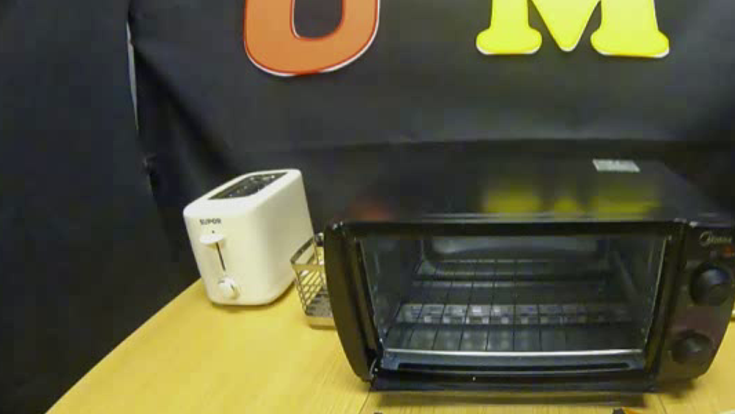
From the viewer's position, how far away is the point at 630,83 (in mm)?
576

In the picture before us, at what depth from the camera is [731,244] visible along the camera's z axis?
0.232 m

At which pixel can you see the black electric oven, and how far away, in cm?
(531, 278), 47.0 cm

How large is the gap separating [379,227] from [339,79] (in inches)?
18.50

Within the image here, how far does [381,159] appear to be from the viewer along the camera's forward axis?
2.374ft

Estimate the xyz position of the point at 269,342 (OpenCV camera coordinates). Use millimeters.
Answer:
(-121, 170, 480)

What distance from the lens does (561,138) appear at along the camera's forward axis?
2.068ft

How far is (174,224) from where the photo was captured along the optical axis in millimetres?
878

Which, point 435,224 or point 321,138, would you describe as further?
point 321,138

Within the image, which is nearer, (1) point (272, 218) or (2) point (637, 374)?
(2) point (637, 374)

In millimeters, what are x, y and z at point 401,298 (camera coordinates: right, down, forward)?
(33, 106, 443)

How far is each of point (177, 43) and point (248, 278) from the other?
56.8 centimetres

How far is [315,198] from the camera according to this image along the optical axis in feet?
2.547

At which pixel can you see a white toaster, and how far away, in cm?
[248,236], 53.7 cm

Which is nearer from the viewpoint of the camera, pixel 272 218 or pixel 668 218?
pixel 668 218

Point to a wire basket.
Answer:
[306,280]

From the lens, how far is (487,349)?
14.52 inches

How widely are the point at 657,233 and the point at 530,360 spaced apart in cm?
16.9

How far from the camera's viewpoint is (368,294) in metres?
0.359

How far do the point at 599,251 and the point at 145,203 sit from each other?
0.825 metres
